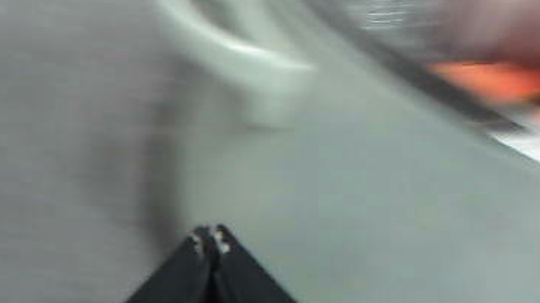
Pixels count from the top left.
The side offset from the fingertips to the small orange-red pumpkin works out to 12.4 centimeters to the right.
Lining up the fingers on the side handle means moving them 0.6 centimeters to the right and 1.9 centimeters up.
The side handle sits 20.4 centimeters from the camera.
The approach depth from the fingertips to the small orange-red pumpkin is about 15.2 centimeters.
